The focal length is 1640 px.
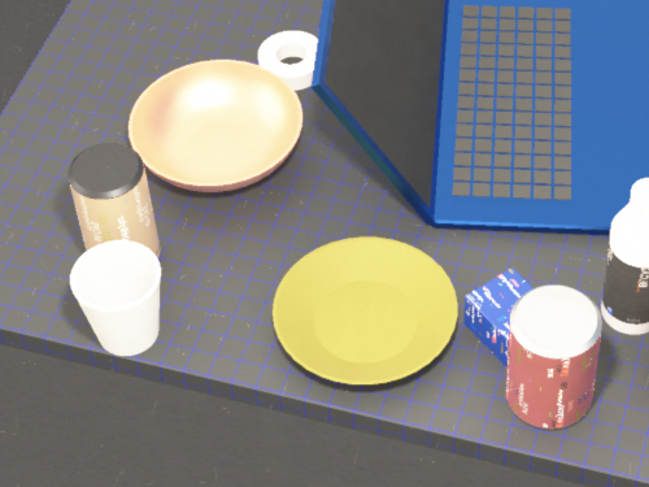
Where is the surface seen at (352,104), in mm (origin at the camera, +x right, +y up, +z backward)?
(24, 122, -1436)

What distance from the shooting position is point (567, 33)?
1668 mm

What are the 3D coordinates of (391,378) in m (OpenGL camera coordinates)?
(0.057, -0.115, -1.393)

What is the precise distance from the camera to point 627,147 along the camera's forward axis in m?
1.56

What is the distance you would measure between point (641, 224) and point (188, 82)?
507mm

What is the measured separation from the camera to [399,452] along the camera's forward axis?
2.37 m

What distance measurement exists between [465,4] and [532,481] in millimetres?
872

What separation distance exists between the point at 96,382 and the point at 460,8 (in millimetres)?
1023

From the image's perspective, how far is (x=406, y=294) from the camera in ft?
4.83

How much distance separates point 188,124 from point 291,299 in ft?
0.83

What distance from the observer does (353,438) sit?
239.1 centimetres

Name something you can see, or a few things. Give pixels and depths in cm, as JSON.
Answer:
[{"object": "can", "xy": [113, 196], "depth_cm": 141.2}, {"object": "bowl", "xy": [216, 125], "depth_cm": 161.9}, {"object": "cup", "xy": [118, 286], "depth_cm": 146.1}, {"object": "plate", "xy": [365, 311], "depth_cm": 146.4}]

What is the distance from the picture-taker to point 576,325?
4.301ft

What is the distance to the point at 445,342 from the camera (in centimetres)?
141.4

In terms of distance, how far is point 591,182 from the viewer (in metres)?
1.54
